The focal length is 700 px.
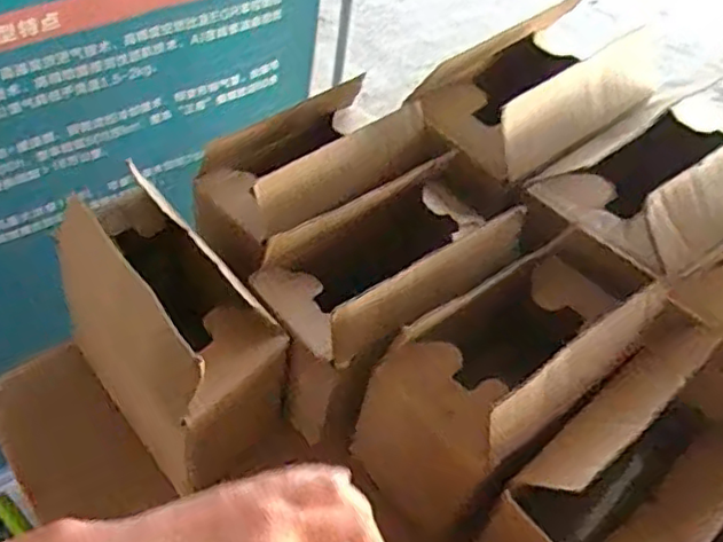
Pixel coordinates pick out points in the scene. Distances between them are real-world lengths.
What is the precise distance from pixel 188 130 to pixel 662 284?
61.7 centimetres

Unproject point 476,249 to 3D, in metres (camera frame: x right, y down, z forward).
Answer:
(0.084, -0.017, 0.550)

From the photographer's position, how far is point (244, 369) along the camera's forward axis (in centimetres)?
48.8

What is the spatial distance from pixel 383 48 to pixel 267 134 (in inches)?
86.29

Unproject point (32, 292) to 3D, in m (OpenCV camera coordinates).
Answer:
(-0.457, 0.032, 0.915)

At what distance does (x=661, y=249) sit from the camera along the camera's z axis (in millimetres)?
568

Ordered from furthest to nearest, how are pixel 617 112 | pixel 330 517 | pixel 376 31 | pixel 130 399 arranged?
pixel 376 31 → pixel 617 112 → pixel 130 399 → pixel 330 517

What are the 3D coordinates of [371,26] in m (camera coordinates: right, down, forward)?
(0.033, -0.903, 2.582)

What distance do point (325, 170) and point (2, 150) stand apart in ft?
1.440

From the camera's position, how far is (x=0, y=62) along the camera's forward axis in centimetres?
69.5

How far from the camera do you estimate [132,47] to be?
0.779m

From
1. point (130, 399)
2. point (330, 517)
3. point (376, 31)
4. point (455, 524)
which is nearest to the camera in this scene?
point (330, 517)

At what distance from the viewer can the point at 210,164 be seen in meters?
0.601

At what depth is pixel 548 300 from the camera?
572mm

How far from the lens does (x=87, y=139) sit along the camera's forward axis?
82.8 cm

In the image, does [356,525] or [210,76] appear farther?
[210,76]

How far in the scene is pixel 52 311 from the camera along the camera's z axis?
3.122ft

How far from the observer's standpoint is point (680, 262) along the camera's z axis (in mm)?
571

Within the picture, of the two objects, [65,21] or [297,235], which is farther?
[65,21]

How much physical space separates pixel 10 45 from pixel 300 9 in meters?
0.366

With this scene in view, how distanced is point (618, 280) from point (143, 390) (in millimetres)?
362

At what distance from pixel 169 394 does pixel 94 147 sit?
506mm
